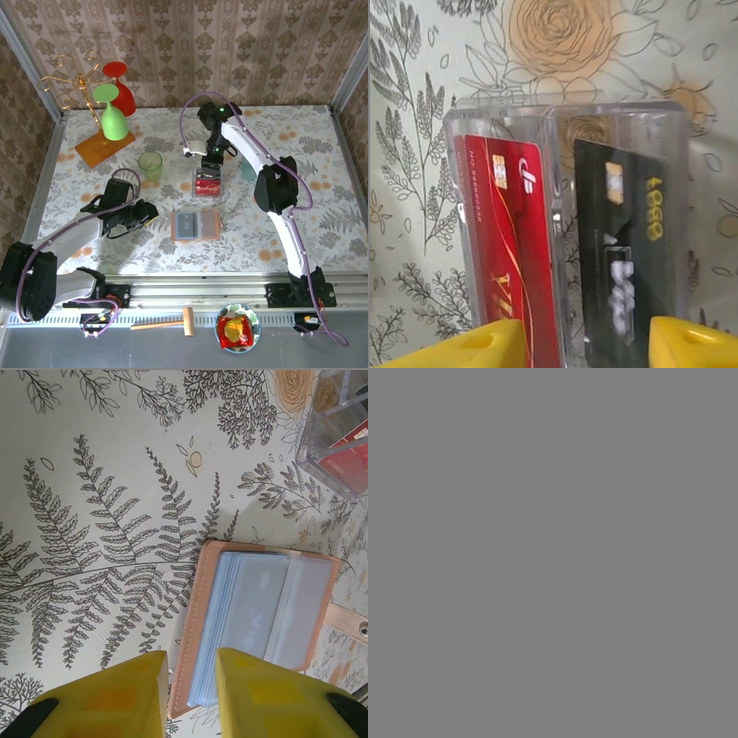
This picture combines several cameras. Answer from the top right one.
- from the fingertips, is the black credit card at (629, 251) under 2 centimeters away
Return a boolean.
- False
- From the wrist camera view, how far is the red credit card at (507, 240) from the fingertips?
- About 6.2 centimeters
